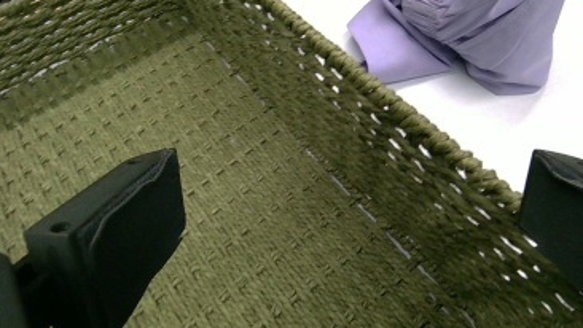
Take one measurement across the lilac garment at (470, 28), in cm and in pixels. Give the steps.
True size ≈ 14.6 cm
Opposite edges: (349, 28), (553, 28)
Size in the image = 553 - 349 = 204 px
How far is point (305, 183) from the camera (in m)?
0.240
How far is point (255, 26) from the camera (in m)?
0.196
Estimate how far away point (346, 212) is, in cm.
22.8
